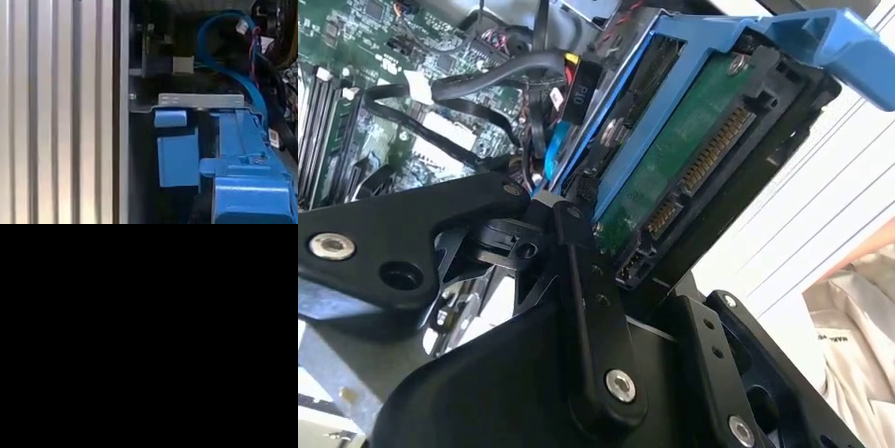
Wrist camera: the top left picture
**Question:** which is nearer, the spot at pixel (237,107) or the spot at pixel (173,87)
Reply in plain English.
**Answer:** That would be the spot at pixel (237,107).

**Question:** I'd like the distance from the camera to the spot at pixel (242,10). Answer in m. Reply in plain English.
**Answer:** I'd say 0.248 metres.

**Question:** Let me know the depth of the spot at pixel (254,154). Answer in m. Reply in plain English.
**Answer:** Looks like 0.148 metres.

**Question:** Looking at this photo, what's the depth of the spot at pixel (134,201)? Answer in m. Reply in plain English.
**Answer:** Somewhere near 0.239 metres.

